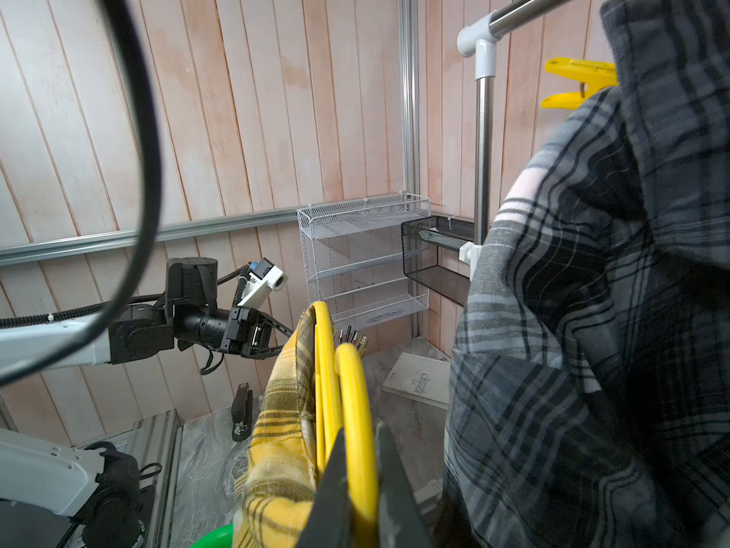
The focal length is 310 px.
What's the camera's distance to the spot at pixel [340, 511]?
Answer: around 6.2 cm
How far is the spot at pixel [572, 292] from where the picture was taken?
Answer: around 16.1 cm
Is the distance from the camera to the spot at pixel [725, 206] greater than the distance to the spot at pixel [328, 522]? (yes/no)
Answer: yes
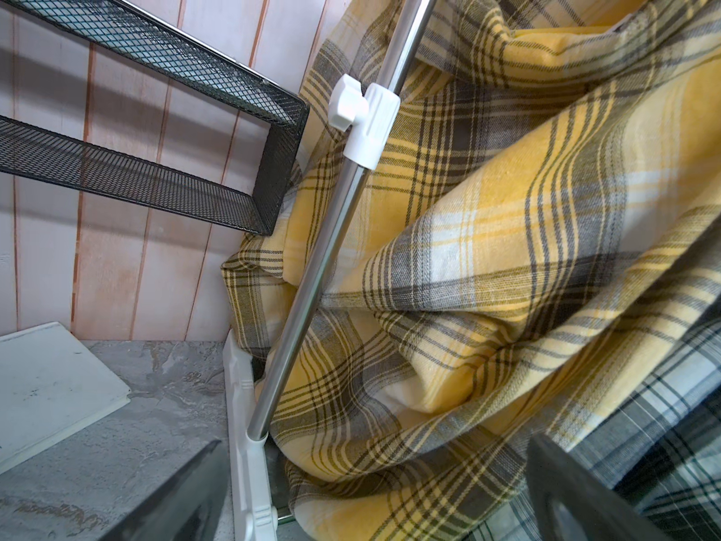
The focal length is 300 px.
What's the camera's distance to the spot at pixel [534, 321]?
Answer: around 19.5 cm
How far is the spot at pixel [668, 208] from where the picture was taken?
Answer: around 16.0 cm
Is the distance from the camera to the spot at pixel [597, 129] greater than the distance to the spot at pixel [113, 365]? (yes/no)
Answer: no
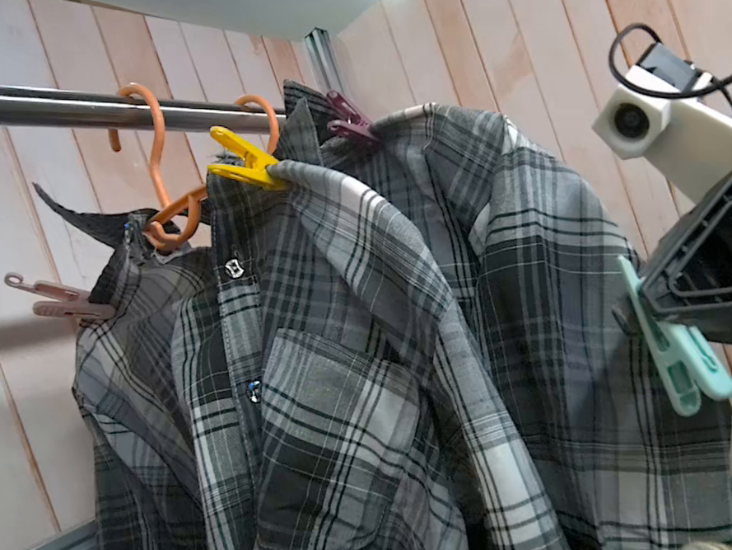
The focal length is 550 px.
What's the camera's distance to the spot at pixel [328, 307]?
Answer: around 33.1 cm
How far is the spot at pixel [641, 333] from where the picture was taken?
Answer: around 29.2 cm
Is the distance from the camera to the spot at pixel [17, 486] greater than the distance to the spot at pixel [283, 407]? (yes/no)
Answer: yes
